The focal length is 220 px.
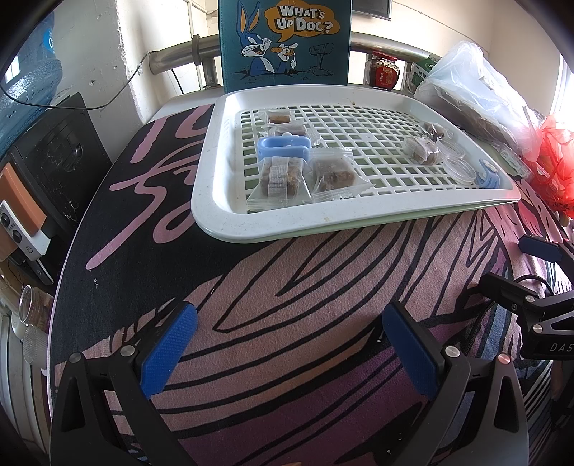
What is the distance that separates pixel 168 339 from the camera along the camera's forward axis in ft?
0.247

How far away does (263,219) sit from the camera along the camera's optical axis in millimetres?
104

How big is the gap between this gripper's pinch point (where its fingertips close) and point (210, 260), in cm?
5.4

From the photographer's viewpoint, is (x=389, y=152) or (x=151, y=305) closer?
(x=151, y=305)

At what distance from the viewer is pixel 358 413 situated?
7.9 cm

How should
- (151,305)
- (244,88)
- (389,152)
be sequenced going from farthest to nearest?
(244,88) → (389,152) → (151,305)

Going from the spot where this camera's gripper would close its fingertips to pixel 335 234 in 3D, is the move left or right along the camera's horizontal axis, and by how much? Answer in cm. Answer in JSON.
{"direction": "right", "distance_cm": 3.1}

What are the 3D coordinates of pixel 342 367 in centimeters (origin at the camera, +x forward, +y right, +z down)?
(9.5, 2.7, 6.4)

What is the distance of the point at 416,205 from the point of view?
0.108 metres

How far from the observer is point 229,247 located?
0.454ft

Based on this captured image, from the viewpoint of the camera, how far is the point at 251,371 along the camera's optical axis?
0.094m

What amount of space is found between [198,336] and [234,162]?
13.8 centimetres

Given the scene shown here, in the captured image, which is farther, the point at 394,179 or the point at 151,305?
the point at 394,179

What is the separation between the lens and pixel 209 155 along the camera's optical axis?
142mm

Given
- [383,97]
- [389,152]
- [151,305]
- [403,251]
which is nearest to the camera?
[151,305]

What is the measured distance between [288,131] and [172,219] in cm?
12.0

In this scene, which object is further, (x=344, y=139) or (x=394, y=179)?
(x=344, y=139)

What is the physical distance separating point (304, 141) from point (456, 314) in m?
0.167

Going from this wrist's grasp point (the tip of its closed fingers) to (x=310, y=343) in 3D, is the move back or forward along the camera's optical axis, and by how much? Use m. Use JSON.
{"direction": "back", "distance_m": 0.027}

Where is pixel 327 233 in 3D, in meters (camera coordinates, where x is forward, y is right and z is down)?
(0.145, 0.026, -0.004)

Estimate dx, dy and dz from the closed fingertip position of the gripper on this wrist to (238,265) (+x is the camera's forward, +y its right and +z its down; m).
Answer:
(0.000, -0.030, -0.020)

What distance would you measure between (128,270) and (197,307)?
0.065m

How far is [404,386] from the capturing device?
85mm

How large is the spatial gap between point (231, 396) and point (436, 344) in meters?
0.094

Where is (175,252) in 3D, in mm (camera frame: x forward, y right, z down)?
(135, -76, 8)

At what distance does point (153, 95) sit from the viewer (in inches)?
13.70

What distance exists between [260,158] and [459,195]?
147mm
